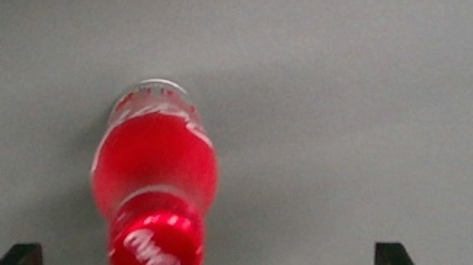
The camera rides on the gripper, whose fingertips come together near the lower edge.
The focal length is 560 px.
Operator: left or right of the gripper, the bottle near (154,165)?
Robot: left
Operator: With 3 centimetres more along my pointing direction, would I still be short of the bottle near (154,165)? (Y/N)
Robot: Y
